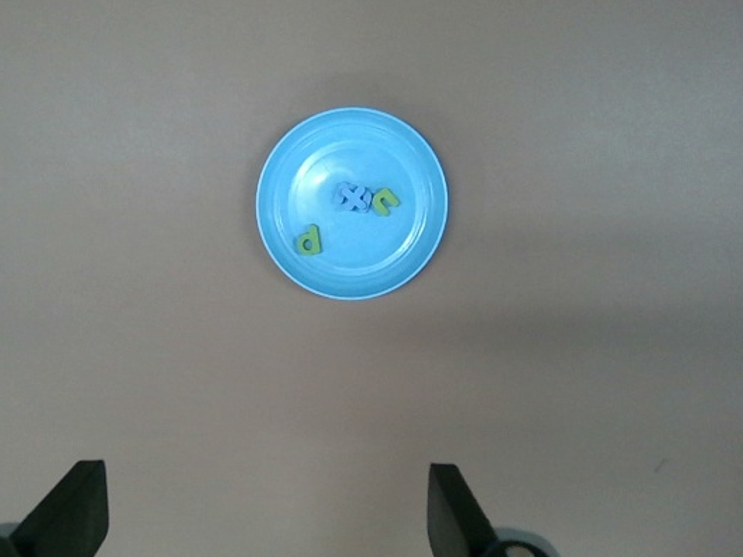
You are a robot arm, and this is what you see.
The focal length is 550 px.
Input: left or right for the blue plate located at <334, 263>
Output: Right.
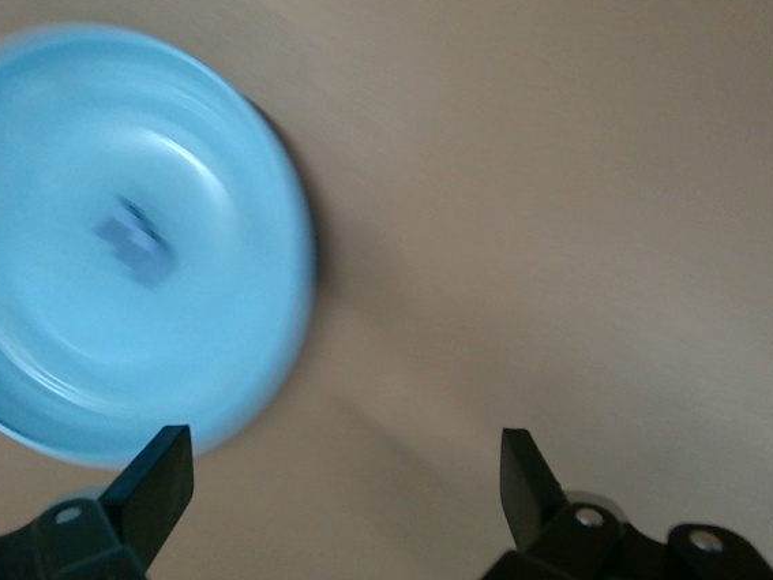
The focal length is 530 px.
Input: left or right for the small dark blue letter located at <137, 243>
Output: Left.
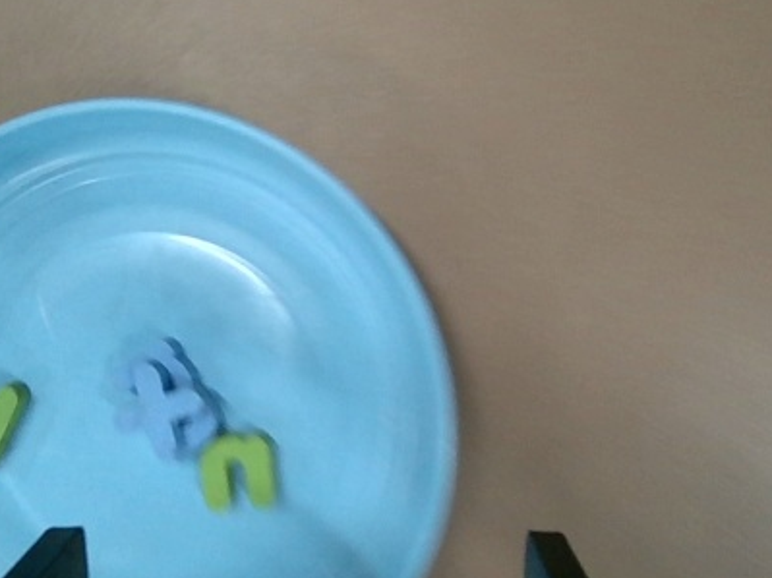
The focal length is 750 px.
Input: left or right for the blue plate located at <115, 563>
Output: Left.
